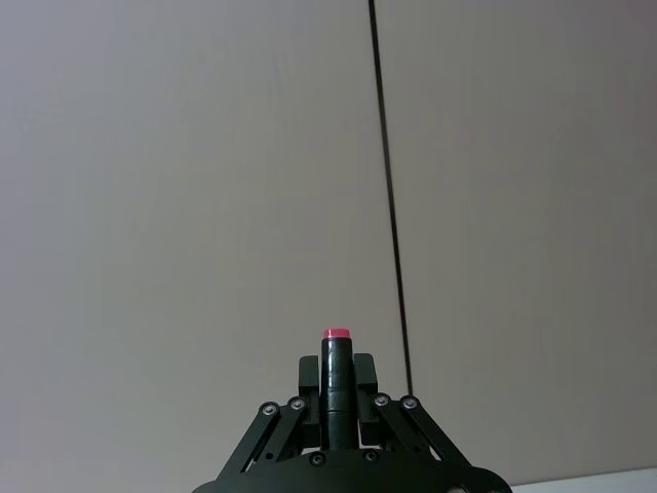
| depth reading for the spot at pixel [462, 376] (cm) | 33 |
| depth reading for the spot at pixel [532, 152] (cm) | 27 |
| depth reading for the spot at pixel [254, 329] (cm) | 31 |
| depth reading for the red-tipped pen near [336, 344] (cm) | 15 |
